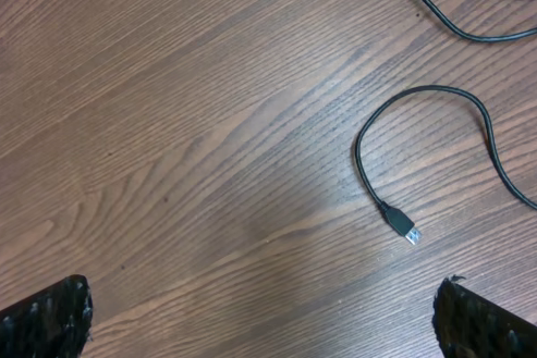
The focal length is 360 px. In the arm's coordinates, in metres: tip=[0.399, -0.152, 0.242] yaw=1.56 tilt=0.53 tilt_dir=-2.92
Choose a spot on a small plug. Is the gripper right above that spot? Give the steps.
Small plug: at (399, 220)
Going straight down, the gripper lands at: (301, 224)
Error right in the image ≈ 0.090 m
Error up in the image ≈ 0.006 m
Image right, in the arm's axes = (cos(yaw), sin(yaw)) = (cos(1.56), sin(1.56)) = (0.011, 1.000)
Image up, in the arm's axes = (-sin(yaw), cos(yaw)) = (-1.000, 0.011)
Move = error right × image right + error up × image up = 0.090 × (0.011, 1.000) + 0.006 × (-1.000, 0.011) = (-0.005, 0.090) m
New position = tip + move = (0.399, -0.152) + (-0.005, 0.090) = (0.394, -0.062) m
Distance to move = √((-0.005)² + 0.090²) = 0.090 m
Lined up (within 0.02 m)? 0.090 ≥ 0.02, so no
